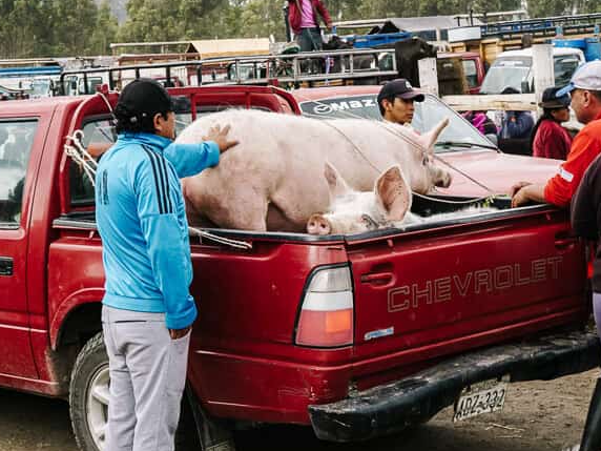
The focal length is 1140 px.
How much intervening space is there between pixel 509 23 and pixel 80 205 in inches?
1015

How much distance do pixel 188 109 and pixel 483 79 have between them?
17.3 metres

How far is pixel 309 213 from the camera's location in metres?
5.38

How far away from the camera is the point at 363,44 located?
2023 cm

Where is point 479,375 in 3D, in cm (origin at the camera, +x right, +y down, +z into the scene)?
(77, 65, 488)

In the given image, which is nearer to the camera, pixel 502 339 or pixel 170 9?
pixel 502 339

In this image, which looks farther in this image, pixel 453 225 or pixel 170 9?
pixel 170 9

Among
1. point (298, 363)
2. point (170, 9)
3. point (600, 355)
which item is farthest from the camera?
point (170, 9)

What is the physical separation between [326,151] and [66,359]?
5.35 feet

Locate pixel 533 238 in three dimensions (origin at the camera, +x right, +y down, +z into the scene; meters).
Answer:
(1.10, 0.06, 5.37)

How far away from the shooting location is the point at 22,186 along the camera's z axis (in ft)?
18.9

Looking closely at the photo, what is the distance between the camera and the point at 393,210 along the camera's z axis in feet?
16.7

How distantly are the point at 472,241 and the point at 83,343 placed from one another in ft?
6.48

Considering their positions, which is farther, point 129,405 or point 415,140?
point 415,140

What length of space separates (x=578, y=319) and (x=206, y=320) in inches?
77.4

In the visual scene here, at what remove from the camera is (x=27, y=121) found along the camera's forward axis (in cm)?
586

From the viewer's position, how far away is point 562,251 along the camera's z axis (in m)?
5.54

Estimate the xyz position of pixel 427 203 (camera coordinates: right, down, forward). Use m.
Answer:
(0.71, -0.12, 6.35)

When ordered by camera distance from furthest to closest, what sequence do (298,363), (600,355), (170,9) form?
(170,9)
(600,355)
(298,363)

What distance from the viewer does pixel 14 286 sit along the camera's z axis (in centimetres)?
563

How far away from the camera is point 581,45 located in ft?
75.1

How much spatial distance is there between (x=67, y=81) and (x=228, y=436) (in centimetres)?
645

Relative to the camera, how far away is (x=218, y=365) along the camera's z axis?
481 cm
